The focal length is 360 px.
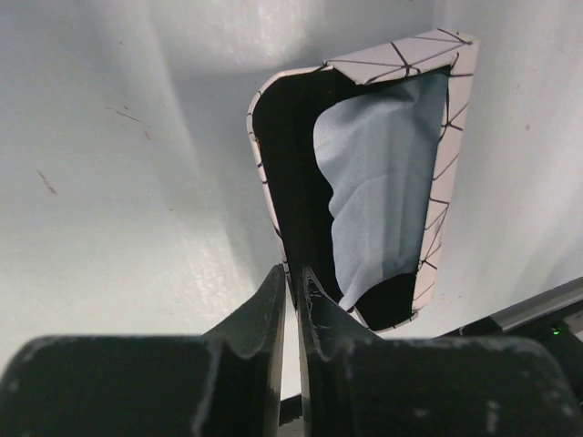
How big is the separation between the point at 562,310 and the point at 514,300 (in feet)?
0.353

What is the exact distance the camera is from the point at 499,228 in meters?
0.264

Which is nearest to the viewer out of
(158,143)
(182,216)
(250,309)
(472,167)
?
(250,309)

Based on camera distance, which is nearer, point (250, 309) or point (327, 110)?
point (250, 309)

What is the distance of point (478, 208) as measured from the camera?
0.239 m

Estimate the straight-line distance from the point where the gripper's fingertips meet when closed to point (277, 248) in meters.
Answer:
0.044

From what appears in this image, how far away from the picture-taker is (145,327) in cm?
19.1

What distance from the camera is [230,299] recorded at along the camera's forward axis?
0.203m

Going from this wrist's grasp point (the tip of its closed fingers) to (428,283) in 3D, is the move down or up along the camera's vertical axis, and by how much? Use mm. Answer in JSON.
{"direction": "down", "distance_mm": 20}

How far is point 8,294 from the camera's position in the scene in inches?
5.92

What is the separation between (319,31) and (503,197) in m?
0.180

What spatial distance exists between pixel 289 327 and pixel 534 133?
0.196 meters

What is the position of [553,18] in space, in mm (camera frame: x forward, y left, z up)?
(169, -124, 97)

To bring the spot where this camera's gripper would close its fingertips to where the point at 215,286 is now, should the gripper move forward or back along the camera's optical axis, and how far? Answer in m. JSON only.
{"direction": "forward", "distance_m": 0.043}

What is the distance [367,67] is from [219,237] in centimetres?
10.1

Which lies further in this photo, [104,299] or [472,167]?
[472,167]

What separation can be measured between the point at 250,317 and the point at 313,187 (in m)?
0.082

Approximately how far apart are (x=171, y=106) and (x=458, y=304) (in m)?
0.289

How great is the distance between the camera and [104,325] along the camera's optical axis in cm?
17.9

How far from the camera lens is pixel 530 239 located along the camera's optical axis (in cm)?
29.2

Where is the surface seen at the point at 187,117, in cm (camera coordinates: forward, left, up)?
(13.5, 4.1, 3.9)

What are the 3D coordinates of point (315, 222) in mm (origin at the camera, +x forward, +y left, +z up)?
(170, -10, -1)

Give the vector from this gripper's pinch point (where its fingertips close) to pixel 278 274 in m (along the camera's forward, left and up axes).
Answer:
(-0.021, 0.004, -0.001)

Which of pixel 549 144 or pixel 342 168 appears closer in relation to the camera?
pixel 342 168

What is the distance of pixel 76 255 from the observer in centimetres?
15.1

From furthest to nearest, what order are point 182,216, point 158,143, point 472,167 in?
point 472,167, point 182,216, point 158,143

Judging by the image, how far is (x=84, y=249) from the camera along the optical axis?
0.151 meters
